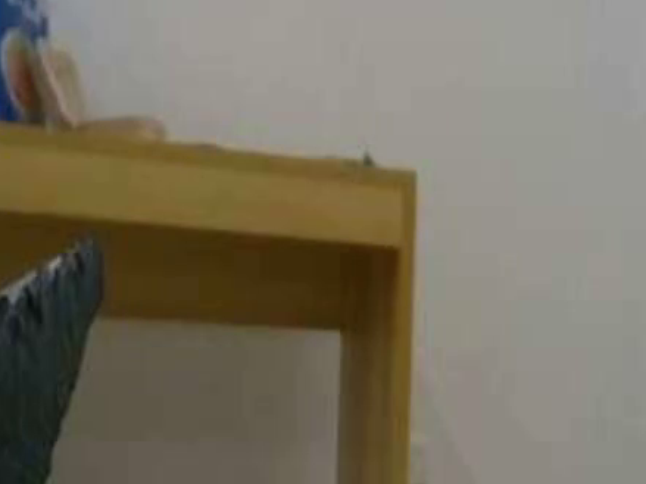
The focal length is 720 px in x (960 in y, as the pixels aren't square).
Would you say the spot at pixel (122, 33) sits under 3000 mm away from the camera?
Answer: Yes.
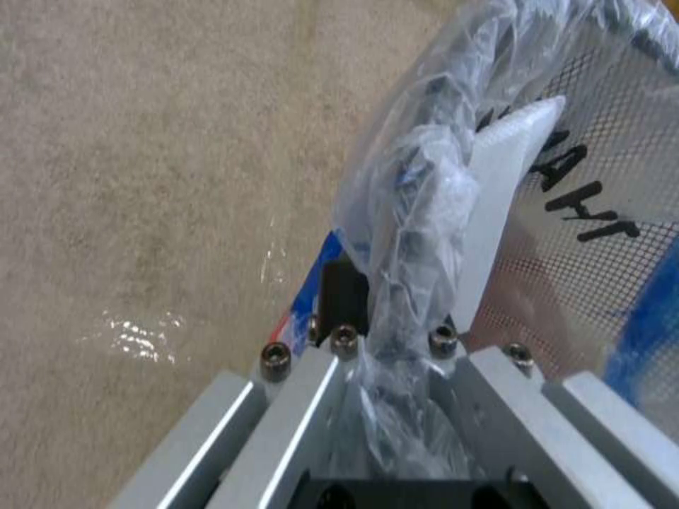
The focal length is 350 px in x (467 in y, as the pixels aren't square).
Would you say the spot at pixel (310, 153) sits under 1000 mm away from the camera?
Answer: Yes.
